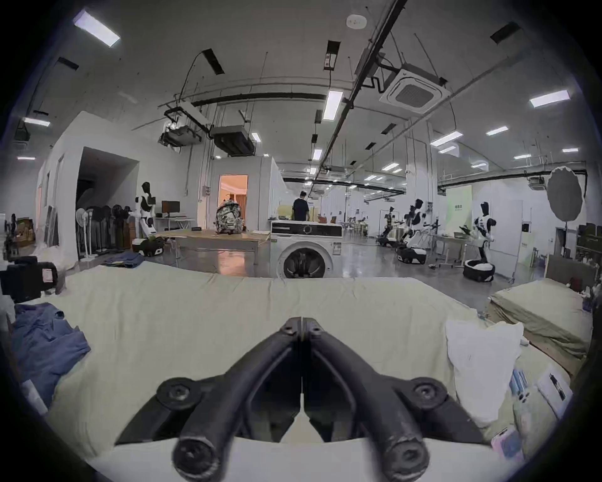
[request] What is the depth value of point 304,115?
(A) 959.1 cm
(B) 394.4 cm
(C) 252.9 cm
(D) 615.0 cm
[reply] D
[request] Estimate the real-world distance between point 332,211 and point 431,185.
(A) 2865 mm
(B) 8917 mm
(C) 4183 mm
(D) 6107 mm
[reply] C
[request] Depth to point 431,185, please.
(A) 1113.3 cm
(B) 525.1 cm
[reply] B
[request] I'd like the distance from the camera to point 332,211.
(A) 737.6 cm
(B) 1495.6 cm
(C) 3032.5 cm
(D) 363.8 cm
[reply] A
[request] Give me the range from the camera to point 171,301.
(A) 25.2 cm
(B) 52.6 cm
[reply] B
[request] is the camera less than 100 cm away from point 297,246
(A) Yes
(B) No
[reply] B
